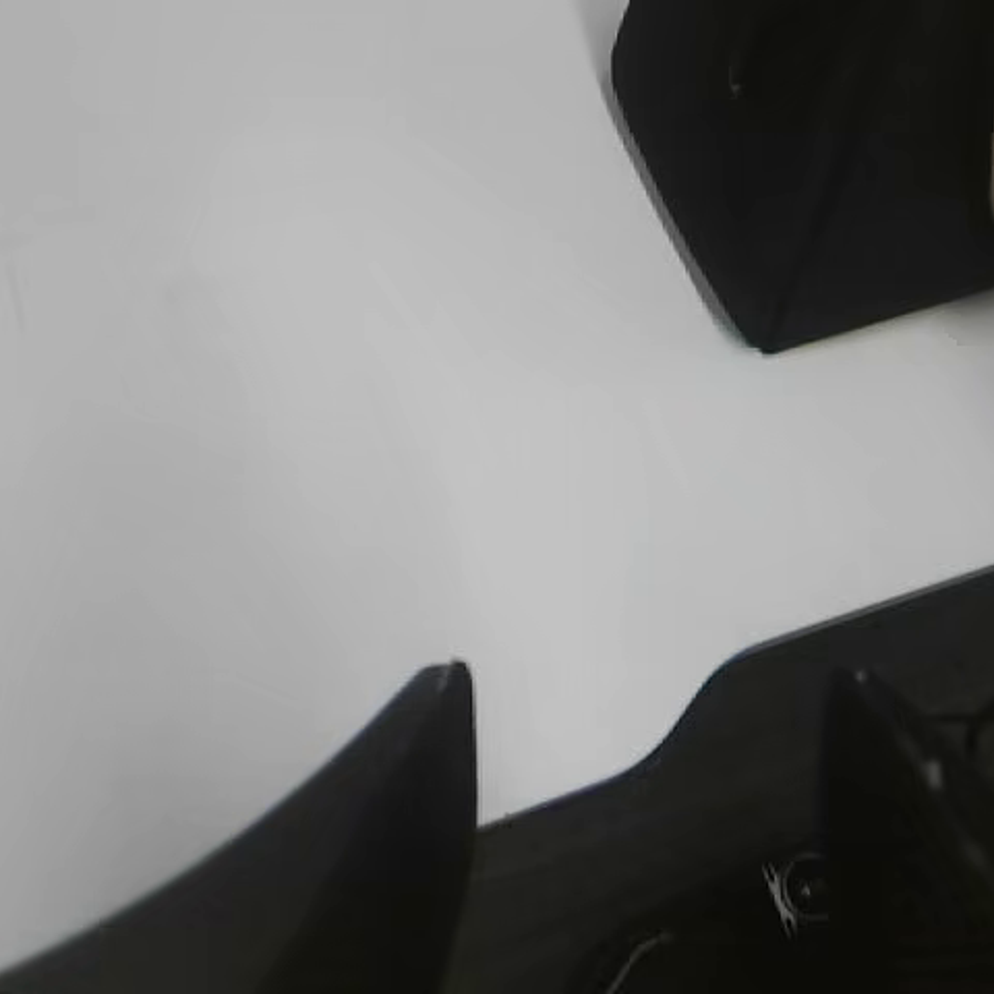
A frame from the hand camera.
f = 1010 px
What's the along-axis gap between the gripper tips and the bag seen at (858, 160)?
About 9.8 in.
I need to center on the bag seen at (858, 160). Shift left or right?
Right.
